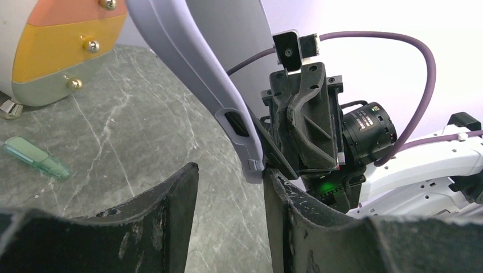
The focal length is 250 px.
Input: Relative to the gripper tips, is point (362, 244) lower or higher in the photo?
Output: lower
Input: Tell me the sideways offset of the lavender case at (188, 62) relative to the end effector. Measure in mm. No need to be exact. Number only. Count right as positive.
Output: -6
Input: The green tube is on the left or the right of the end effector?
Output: left
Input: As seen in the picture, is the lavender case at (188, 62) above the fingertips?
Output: yes
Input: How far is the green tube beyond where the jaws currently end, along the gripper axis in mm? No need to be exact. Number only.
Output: 104
